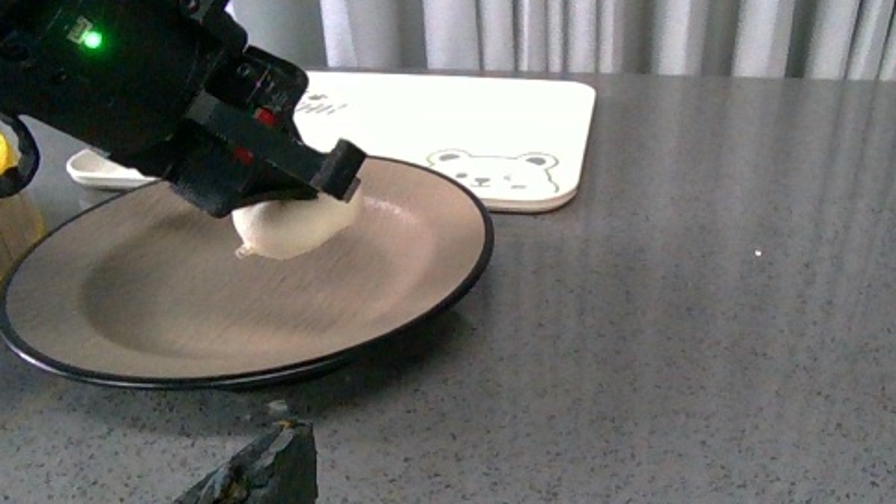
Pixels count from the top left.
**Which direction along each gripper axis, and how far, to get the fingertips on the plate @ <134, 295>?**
20.5 centimeters left; 11.6 centimeters down; 22.6 centimeters forward

